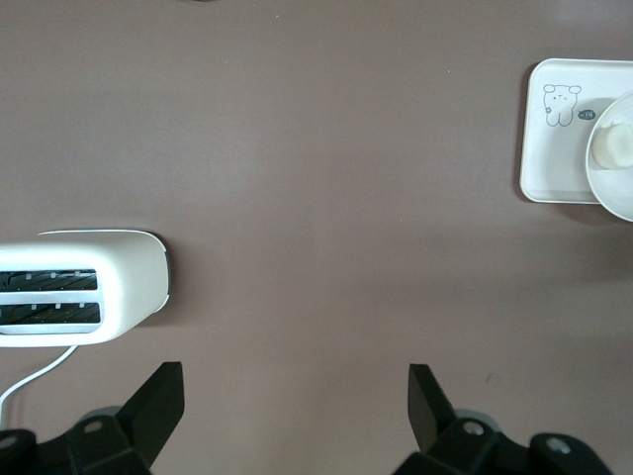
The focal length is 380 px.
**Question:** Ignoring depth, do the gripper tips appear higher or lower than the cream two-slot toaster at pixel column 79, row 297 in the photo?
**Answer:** Lower.

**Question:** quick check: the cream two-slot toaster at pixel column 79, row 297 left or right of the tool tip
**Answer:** Left.

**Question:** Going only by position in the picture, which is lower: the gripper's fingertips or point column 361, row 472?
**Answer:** Point column 361, row 472.

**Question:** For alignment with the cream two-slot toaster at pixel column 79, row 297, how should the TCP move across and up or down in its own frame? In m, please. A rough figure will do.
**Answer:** Left by 0.30 meters and down by 0.04 meters.

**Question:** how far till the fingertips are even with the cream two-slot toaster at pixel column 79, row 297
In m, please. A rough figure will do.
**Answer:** 0.33 meters.

